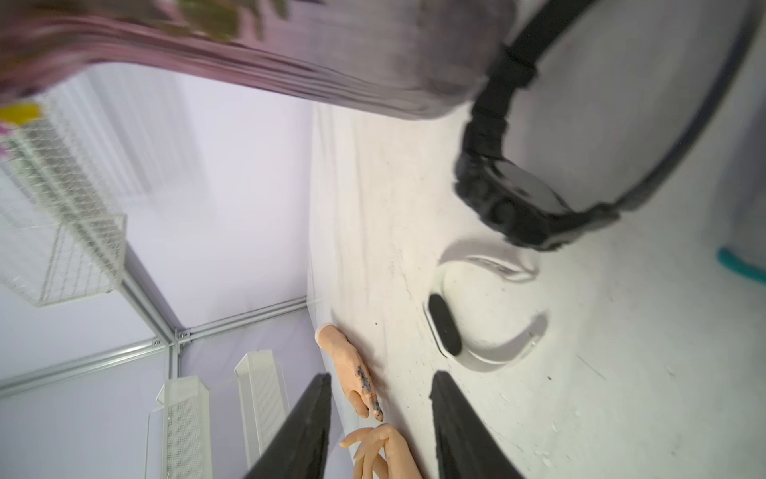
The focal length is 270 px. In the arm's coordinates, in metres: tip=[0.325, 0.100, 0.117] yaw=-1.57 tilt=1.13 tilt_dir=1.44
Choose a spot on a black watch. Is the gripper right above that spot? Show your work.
Black watch: pixel (520, 206)
Going straight down, the gripper lands at: (566, 308)
Offset right in the image ≈ -0.002 m
Offset up in the image ≈ 0.055 m
Image right, in the arm's axes = (cos(yaw), sin(yaw)) = (cos(-1.57), sin(-1.57)) = (0.001, -1.000)
Image up, in the arm's axes = (-sin(yaw), cos(yaw)) = (1.000, 0.001)
Move = offset right × image right + offset up × image up = -0.002 × (0.001, -1.000) + 0.055 × (1.000, 0.001) = (0.055, 0.002) m
Goal = tip + move = (0.325, 0.100) + (0.055, 0.002) = (0.380, 0.102) m
Distance to move = √(0.055² + 0.002²) = 0.055 m
Lined up (within 0.02 m)? 0.055 ≥ 0.02, so no
